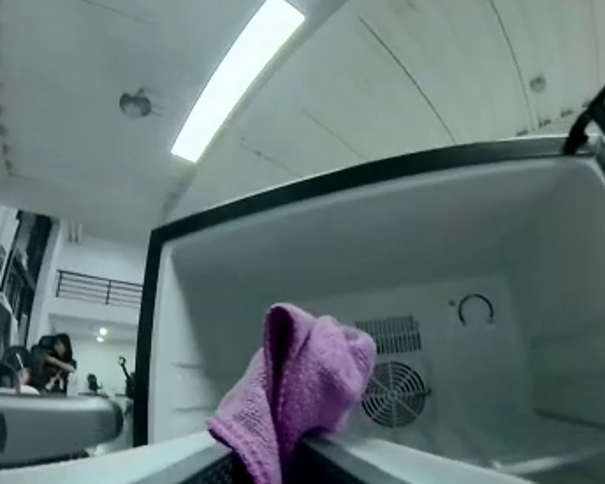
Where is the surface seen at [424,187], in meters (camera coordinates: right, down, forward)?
(0.086, -0.040, 0.185)

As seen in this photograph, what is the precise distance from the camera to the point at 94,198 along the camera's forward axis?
2278 millimetres

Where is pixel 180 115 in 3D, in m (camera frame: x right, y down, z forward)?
(-0.835, -0.920, 1.734)

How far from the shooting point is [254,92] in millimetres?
1571

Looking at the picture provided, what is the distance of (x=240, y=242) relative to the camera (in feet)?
0.770

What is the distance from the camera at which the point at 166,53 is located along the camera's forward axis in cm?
132.1

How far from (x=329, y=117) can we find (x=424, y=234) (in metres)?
1.966

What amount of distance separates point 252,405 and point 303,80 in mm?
1952

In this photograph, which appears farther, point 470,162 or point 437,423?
point 437,423

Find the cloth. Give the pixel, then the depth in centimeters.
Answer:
(282, 439), 7.8 centimeters

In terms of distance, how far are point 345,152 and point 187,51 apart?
4.664ft

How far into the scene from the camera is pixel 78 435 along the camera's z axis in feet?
0.275

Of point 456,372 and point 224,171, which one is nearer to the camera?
point 456,372

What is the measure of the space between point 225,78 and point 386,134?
53.25 inches

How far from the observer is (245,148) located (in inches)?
84.89

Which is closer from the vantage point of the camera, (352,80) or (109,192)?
(352,80)

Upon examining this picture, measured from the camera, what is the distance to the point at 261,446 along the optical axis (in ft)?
0.233

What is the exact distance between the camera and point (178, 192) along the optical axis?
2414 mm
